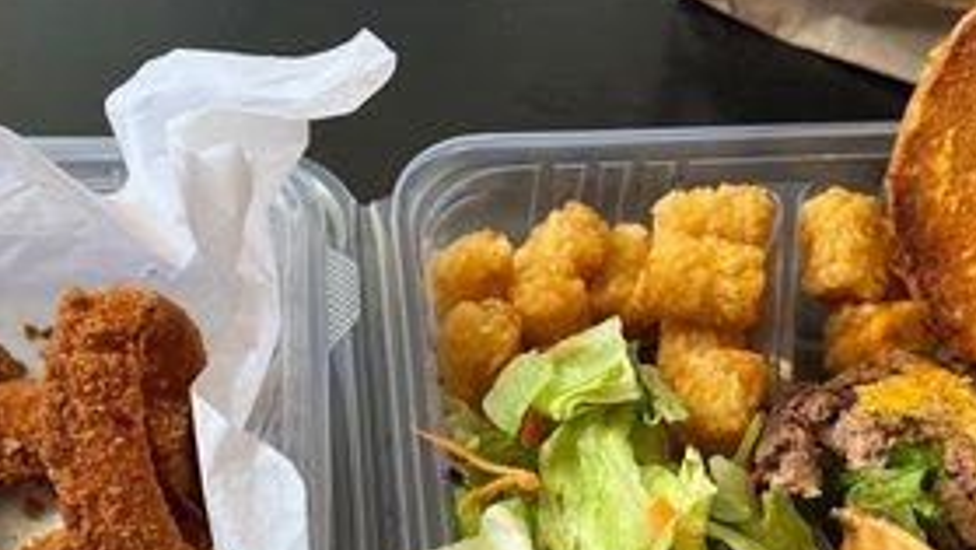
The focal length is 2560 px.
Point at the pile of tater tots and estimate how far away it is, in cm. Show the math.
Position in the image: (673, 296)
Endpoints: (435, 303), (918, 303)
Apparent size = 918 - 435 = 483 px
Real size ~ 11.2 cm
Distance from the camera = focal length * real size / apparent size = 2560 * 11.2 / 483 = 59.4 cm
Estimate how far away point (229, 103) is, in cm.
56.7
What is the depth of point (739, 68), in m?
0.67
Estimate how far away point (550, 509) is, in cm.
56.4
